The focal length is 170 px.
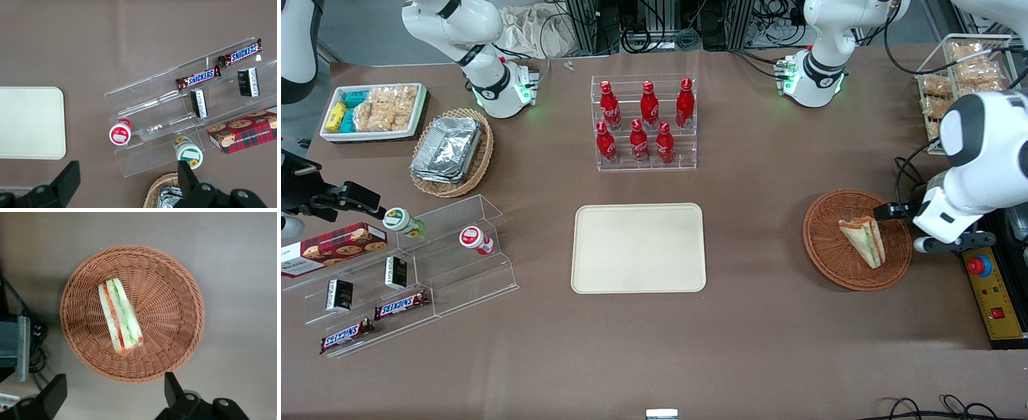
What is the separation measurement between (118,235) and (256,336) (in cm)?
38.7

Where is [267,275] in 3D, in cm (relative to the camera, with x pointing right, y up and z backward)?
(27.0, 9.0, -35.2)

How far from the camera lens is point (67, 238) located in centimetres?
35.1

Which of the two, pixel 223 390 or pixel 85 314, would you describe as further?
pixel 223 390

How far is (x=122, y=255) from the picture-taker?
307 mm

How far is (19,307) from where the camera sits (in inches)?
15.82

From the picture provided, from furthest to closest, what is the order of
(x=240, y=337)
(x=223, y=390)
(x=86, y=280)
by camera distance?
(x=223, y=390), (x=240, y=337), (x=86, y=280)

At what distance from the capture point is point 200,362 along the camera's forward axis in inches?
16.63

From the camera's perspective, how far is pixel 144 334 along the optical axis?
0.388m

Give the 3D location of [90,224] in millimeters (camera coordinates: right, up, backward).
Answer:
(-100, 191, -341)

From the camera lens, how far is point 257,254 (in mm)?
340

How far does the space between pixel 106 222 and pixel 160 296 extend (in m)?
0.187

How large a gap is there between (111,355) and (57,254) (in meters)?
0.258

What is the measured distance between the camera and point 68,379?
460 millimetres

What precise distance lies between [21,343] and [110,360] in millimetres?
189

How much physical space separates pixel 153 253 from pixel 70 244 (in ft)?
0.607

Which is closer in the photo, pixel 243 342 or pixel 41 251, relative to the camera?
pixel 41 251

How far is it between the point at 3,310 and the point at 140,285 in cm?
33.0

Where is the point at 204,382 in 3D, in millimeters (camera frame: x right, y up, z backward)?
(172, -169, -441)

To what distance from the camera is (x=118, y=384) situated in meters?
0.457

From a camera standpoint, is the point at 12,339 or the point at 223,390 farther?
the point at 223,390

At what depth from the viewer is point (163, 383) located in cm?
44.9

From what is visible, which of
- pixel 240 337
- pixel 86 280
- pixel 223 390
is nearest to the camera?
pixel 86 280
